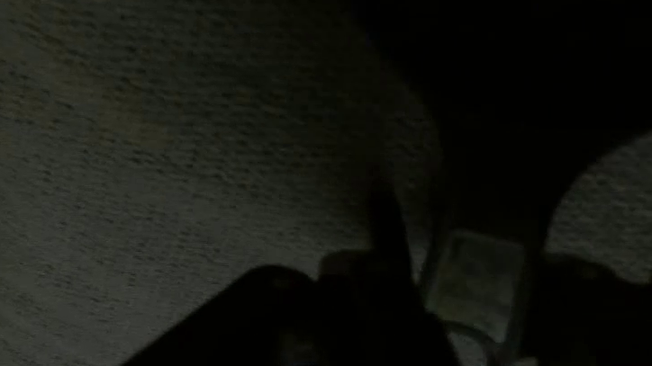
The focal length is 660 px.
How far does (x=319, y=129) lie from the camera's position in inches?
6.21

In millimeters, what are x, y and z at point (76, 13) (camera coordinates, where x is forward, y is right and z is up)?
(153, -59, 40)

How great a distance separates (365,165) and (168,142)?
1.99 inches

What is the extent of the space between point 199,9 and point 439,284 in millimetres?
79

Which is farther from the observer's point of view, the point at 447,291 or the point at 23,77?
the point at 23,77

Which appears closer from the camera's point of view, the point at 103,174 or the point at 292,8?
the point at 292,8

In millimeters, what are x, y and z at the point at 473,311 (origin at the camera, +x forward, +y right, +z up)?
(139, 30, -27)

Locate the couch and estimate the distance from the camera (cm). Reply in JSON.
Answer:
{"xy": [149, 115], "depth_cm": 16.4}

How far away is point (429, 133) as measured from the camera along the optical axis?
154mm

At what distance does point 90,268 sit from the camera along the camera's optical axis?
21.0 centimetres

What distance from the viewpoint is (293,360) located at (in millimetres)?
120

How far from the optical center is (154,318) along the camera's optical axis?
0.221m

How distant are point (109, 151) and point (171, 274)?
4.7 cm

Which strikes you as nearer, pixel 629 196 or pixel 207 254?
pixel 629 196

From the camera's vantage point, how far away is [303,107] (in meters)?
0.155

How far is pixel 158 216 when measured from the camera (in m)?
0.187

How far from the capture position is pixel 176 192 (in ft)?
0.588

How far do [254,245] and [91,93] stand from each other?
0.060 metres
